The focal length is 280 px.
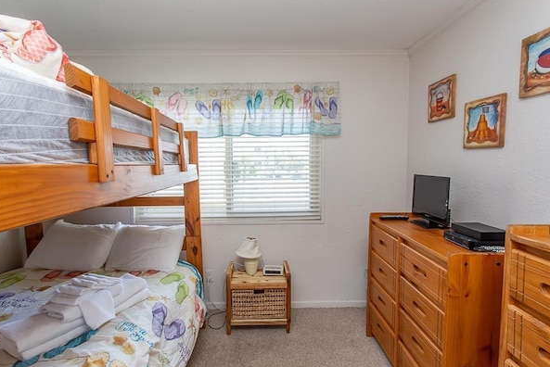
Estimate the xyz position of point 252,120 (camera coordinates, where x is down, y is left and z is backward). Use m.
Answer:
(-0.57, 0.21, -2.54)

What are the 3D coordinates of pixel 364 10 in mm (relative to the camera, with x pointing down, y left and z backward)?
(-1158, -600, -1903)

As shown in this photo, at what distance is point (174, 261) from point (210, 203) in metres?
0.66

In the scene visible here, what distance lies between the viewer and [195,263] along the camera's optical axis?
239 centimetres

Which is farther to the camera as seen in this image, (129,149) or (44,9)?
(44,9)

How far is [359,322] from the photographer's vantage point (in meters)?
2.45

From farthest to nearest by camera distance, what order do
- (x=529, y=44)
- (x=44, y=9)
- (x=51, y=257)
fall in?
(x=51, y=257)
(x=44, y=9)
(x=529, y=44)

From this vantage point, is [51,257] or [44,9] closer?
[44,9]

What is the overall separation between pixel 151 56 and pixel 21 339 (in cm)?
229

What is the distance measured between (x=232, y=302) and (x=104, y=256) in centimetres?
108

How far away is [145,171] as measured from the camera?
126cm

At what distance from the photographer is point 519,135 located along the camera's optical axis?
151cm

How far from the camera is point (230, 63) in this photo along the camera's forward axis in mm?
2552

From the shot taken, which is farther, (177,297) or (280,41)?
(280,41)

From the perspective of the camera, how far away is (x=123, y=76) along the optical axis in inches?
99.3

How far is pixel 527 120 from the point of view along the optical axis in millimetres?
1471

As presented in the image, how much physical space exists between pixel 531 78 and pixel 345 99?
4.51ft

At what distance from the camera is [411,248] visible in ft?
5.35

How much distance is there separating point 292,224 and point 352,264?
27.9 inches

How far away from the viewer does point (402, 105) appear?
2.66 m

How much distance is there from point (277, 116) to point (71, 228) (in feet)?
6.61

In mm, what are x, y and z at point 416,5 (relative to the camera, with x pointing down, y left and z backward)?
(-1157, -918, -1852)

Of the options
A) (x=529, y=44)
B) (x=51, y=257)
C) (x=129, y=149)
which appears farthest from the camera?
(x=51, y=257)
